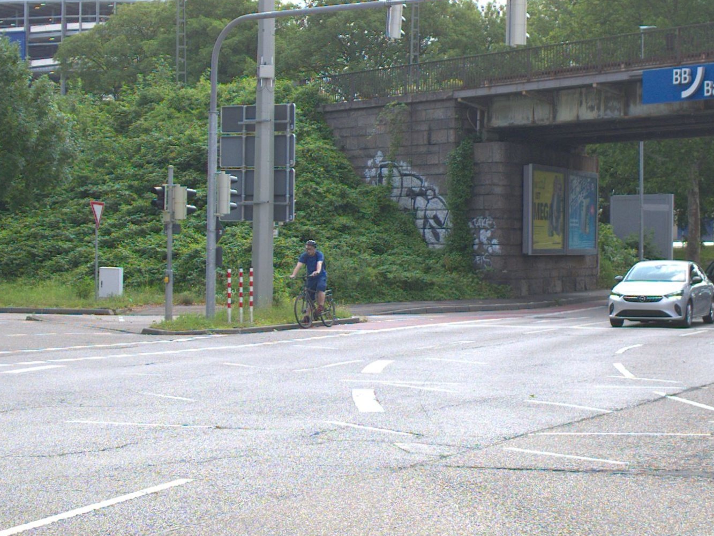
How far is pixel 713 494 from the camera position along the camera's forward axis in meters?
13.2

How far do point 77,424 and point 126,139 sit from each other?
47351 mm

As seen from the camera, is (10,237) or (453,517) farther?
(10,237)

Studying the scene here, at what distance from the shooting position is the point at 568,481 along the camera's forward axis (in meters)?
14.1

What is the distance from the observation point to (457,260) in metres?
57.5

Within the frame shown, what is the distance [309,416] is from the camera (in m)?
21.1

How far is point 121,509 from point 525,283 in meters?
45.2

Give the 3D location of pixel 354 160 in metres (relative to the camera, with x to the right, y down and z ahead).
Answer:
(-0.06, -3.68, 63.27)

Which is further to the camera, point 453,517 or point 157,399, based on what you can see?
point 157,399

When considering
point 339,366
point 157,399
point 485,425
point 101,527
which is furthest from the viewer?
point 339,366

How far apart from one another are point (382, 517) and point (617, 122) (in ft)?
139

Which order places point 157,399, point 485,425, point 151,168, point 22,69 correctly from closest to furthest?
point 485,425, point 157,399, point 22,69, point 151,168

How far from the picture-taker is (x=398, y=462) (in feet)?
52.4

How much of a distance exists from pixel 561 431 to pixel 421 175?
134 ft

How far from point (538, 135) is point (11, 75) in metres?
16.3

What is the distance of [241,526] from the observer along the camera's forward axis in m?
11.7

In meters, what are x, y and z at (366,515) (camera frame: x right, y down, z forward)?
(0.06, 1.60, 12.00)

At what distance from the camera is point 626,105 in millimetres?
52149

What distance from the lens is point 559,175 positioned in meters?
60.8

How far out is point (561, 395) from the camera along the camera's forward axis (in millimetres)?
25149

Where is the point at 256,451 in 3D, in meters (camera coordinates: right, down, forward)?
(-0.94, 1.71, 17.24)

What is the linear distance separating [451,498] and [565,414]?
8.82 m

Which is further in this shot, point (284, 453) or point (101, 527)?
point (284, 453)
